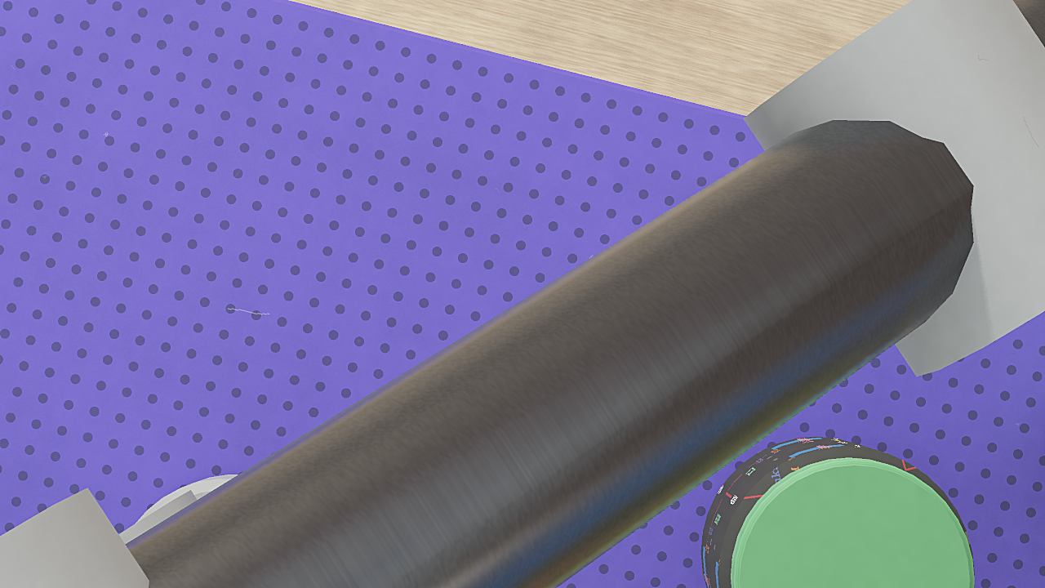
lens-to-point column 503, row 391 distance	41.3 centimetres
point column 239, row 537 camera depth	38.2 centimetres
measured depth of point column 592, row 211	87.0 centimetres
point column 298, row 520 depth	38.6 centimetres
depth of point column 939, row 423	86.8 centimetres
point column 939, row 423 to point column 298, row 520 dist	52.2 centimetres
